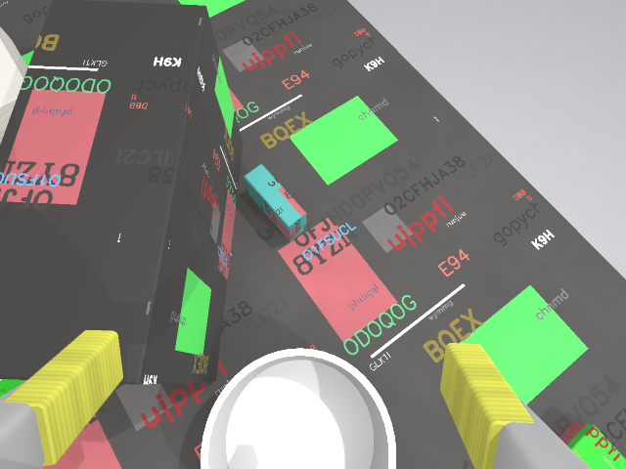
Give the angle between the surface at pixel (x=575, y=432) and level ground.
about 90 degrees
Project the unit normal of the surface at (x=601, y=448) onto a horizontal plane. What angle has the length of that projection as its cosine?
about 90 degrees
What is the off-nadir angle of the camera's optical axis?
about 20 degrees
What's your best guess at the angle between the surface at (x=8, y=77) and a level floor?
about 0 degrees
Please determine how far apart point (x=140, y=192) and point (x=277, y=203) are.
about 12.3 cm
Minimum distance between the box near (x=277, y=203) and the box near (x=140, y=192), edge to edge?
about 1.0 cm
